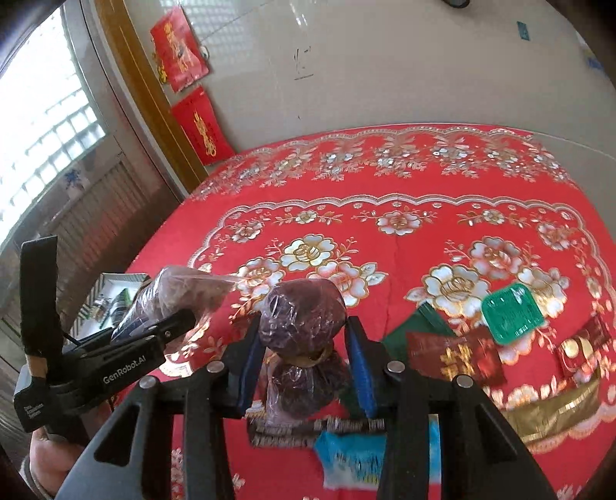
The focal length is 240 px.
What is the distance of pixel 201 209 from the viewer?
0.443 m

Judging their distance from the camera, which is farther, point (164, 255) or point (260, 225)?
point (164, 255)

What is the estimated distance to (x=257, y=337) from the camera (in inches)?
3.79

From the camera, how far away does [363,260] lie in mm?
225

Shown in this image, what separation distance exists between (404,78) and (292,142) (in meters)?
0.318

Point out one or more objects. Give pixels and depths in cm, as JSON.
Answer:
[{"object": "beige wall", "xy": [385, 77], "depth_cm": 38.0}]

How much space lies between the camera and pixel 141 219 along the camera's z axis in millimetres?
601

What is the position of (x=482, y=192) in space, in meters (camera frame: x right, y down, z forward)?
(0.225, -0.085, 0.231)

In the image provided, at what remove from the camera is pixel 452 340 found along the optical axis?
0.391 feet

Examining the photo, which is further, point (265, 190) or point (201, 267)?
point (265, 190)

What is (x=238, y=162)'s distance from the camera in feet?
1.889

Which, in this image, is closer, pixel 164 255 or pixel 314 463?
pixel 314 463

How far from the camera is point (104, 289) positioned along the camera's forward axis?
0.356 metres

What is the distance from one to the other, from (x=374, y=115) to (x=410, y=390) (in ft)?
1.844

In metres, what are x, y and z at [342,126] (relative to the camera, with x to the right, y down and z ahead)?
(0.091, -0.324, 0.509)

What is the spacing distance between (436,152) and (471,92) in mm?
235

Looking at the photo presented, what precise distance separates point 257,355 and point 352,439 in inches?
3.18

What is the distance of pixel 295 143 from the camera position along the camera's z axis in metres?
0.526
